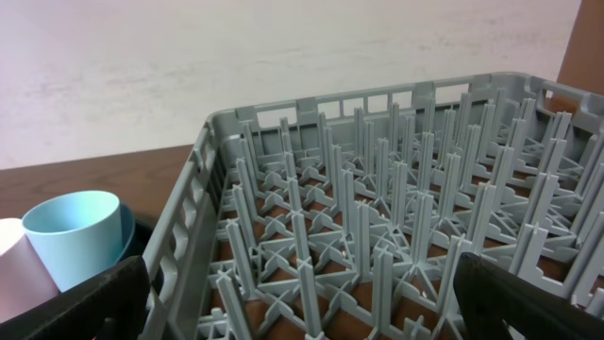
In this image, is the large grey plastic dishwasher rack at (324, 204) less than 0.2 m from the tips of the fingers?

No

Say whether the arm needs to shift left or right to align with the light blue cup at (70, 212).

left

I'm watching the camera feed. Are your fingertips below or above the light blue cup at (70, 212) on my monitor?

Below

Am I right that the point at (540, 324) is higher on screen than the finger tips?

No

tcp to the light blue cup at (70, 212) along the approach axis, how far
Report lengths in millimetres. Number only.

186

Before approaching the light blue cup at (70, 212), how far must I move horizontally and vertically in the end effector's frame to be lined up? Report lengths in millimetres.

left: 232; down: 96

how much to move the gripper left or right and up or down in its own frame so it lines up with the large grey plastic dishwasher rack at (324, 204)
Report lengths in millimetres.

right: 30; down: 134

